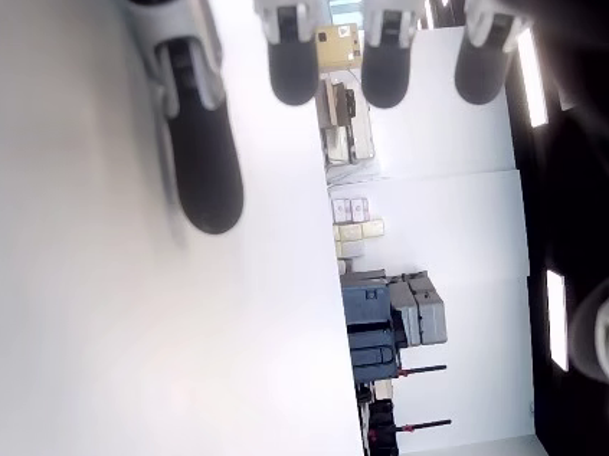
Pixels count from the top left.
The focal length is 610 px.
How much distance separates the camera from the surface at (x=485, y=328)?
445.6 cm
What is the Euclidean distance between the surface at (x=485, y=328) and the surface at (x=382, y=344)?
100.5 cm
what is distance of the surface at (x=118, y=127) to the camera
10.6 cm
Estimate how far from the lens the surface at (x=6, y=379) is.
6.6 cm
Tell which is farther away: the surface at (x=71, y=387) or the surface at (x=382, y=344).
the surface at (x=382, y=344)
